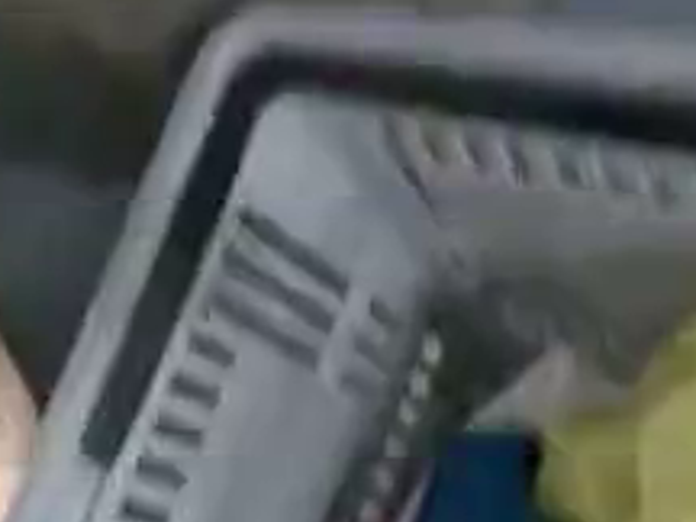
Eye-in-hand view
The camera depth at pixel (513, 272) is 40.1 cm.
Pixel (275, 78) and pixel (301, 49) sit about 1.4 cm from each other.
The Euclidean distance from pixel (201, 368) to pixel (513, 272) measures 12.5 cm.
Pixel (327, 56) is at a depth of 33.5 cm.
Pixel (552, 172) sits 32.6 cm from the camera.
From the lens, pixel (201, 368) is about 34.7 cm away.
Going straight from pixel (552, 172) to pixel (327, 56) covers 7.7 cm.
